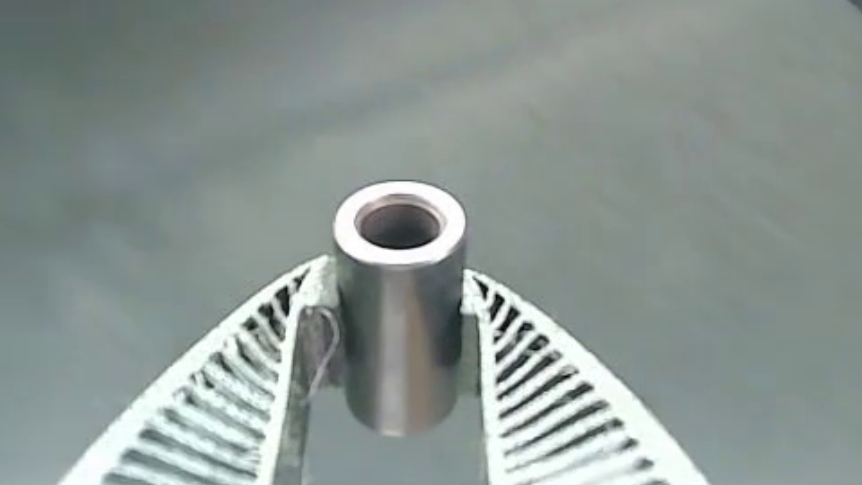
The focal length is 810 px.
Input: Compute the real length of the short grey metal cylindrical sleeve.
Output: 1.6 in
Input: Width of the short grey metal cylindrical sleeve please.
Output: 0.7 in
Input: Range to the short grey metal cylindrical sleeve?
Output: 4.6 in
